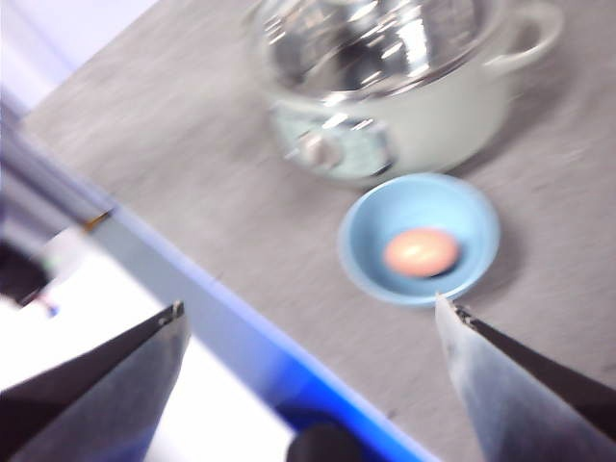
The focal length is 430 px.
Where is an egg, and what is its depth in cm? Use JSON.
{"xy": [422, 252], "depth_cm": 36.5}
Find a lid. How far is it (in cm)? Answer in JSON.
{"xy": [360, 48], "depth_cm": 47.9}
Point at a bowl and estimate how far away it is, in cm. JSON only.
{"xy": [444, 202], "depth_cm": 38.4}
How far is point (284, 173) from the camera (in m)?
0.503
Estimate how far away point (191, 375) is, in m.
0.407
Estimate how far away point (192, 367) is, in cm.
41.1
